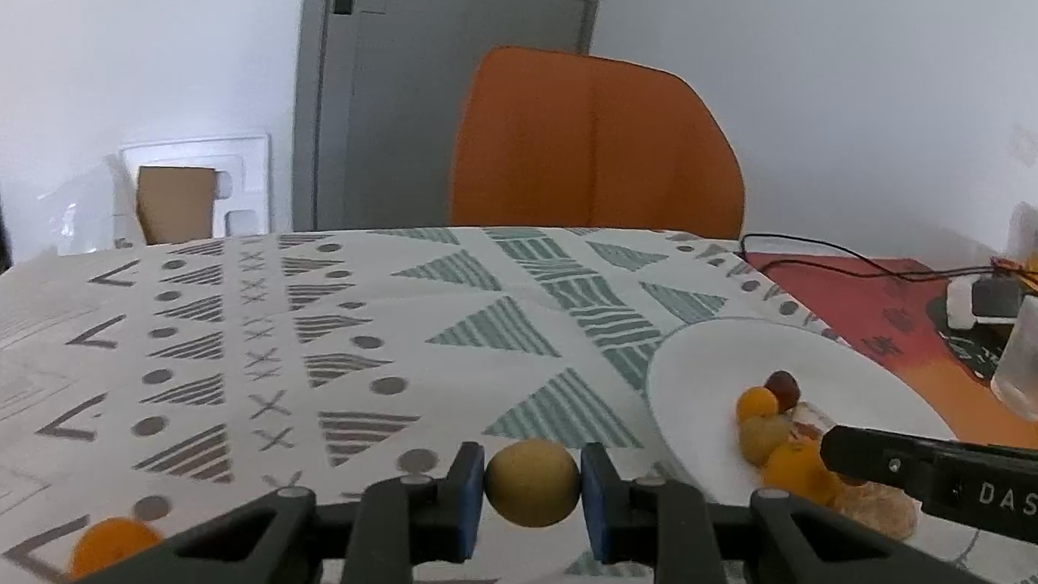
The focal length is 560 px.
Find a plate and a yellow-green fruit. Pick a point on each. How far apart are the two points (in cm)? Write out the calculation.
Plate: pixel (710, 362), depth ~ 32.1 cm
Yellow-green fruit: pixel (534, 474), depth ~ 13.1 cm
Difference in the image plane ~ 10.4 cm
Depth difference = 32.1 - 13.1 = 19.0 cm
Distance = sqrt(difference in the image plane**2 + depth difference**2) = sqrt(10.4**2 + 19.0**2) = 21.7 cm
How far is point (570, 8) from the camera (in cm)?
155.6
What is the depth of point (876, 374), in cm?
32.4
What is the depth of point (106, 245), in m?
1.128
